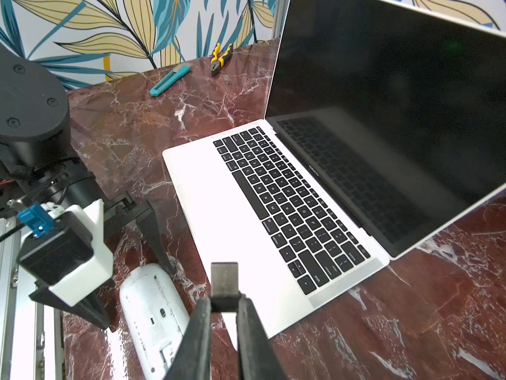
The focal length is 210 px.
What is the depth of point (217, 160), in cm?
36.8
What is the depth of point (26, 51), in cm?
50.1
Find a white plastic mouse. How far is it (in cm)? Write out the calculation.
Pixel: (156, 313)
Edges: (129, 329), (186, 311)
Apparent span = √((186 - 129)² + (329 - 311)²) = 60 px
Actual span ≈ 5.9 cm
Depth = focal length × actual span / apparent span = 210 × 5.9 / 60 = 20.6 cm
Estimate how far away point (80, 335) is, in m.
0.23
